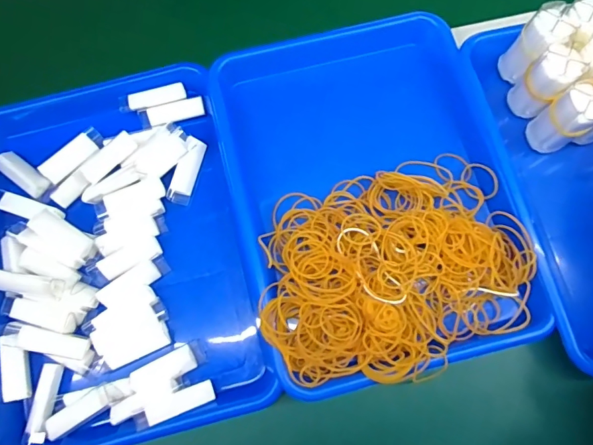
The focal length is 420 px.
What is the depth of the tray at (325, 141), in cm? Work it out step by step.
Edges: (371, 22), (451, 362)
True size ≈ 32.7 cm
Apparent size = sqrt((451 - 371)^2 + (362 - 22)^2) = 349 px
Depth = focal length * true size / apparent size = 420 * 32.7 / 349 = 39.4 cm
